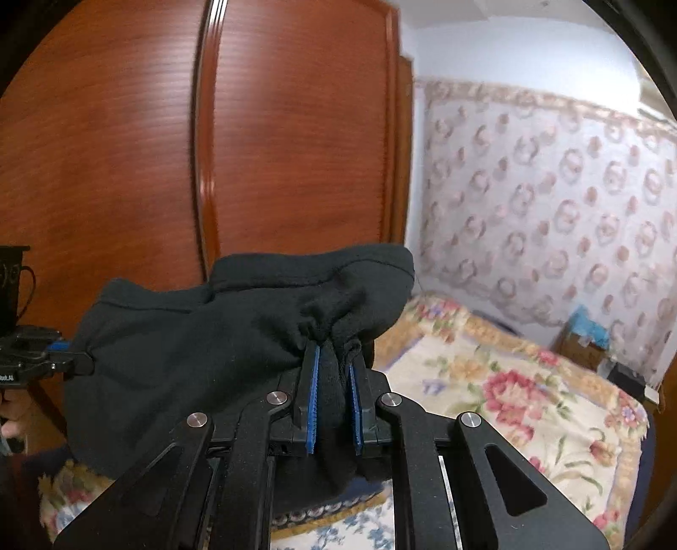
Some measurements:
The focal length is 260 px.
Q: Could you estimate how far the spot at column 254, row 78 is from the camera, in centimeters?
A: Around 48 centimeters
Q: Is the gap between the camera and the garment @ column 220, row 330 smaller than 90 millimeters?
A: No
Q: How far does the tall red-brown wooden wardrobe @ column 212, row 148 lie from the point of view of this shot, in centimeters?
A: Around 50 centimeters
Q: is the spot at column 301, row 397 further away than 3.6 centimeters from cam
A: Yes
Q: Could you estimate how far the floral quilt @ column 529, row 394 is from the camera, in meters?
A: Around 0.65 meters
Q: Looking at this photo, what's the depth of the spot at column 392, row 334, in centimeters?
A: Around 94 centimeters
